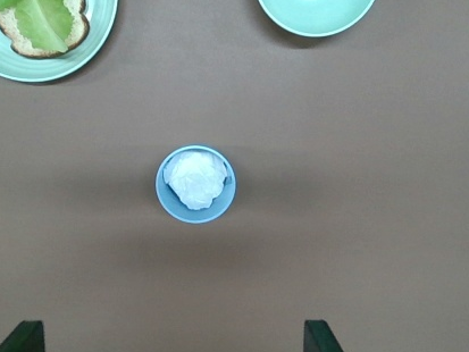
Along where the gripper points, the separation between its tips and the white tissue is 330mm.
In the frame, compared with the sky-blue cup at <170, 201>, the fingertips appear lower.
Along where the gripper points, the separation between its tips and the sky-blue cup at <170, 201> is 333mm.
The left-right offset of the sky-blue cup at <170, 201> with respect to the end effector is 27mm to the left.
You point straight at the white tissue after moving 1mm to the right and 21mm up.
